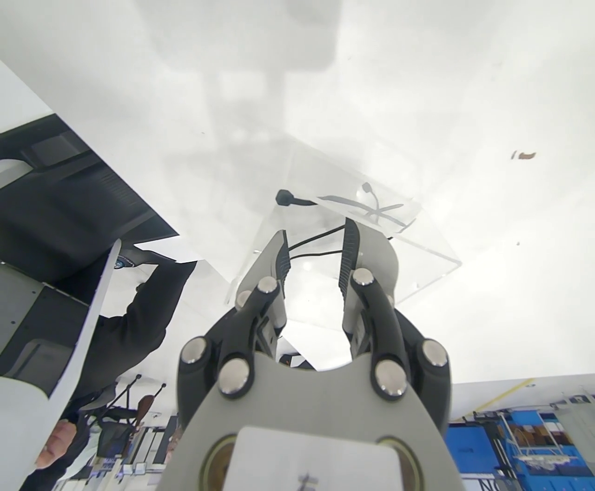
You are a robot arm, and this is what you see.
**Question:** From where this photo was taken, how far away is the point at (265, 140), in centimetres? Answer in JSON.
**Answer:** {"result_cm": 10.2}

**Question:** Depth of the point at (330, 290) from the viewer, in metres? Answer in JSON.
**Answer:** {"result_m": 0.191}

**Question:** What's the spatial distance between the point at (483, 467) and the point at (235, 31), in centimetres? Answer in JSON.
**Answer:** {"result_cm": 658.7}

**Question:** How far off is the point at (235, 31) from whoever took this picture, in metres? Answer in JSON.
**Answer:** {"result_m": 0.076}

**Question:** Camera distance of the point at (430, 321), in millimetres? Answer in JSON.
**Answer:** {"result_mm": 238}

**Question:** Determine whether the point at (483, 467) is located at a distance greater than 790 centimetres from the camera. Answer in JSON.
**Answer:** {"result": false}

